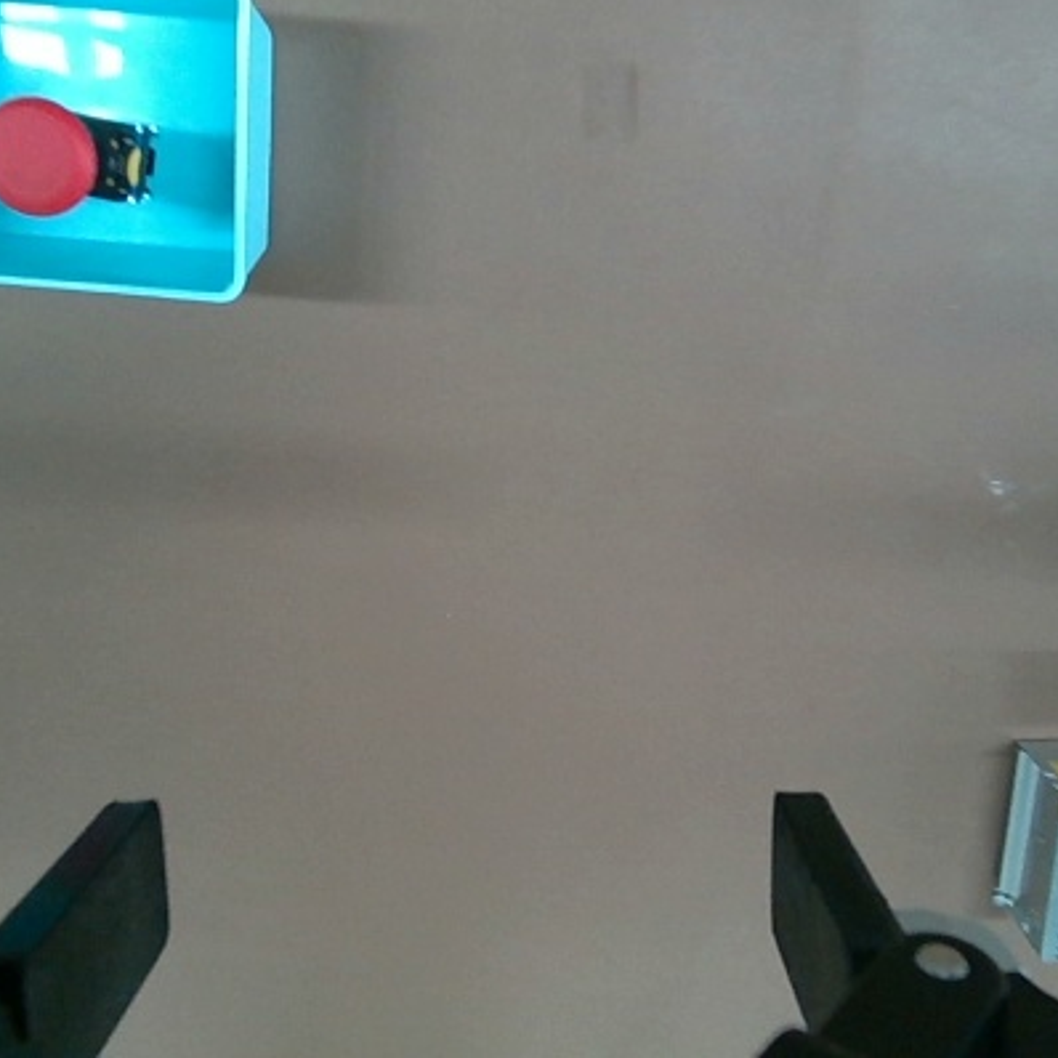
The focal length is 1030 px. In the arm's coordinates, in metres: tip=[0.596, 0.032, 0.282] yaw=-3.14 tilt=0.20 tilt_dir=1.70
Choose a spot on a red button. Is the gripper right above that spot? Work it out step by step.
Red button: at (38, 160)
Going straight down, the gripper lands at: (497, 386)
Offset right in the picture: about -0.148 m
Offset up in the picture: about 0.099 m
Picture right, in the arm's axes = (cos(yaw), sin(yaw)) = (cos(-3.14), sin(-3.14)) = (-1.000, -0.002)
Picture up, in the arm's axes = (-sin(yaw), cos(yaw)) = (0.002, -1.000)
Move = offset right * picture right + offset up * picture up = -0.148 * (-1.000, -0.002) + 0.099 * (0.002, -1.000) = (0.148, -0.099) m
Goal = tip + move = (0.596, 0.032) + (0.148, -0.099) = (0.744, -0.067) m
Length of the move = sqrt(0.148^2 + (-0.099)^2) = 0.178 m
Lined up (within 0.02 m)? 0.178 >= 0.02, so no
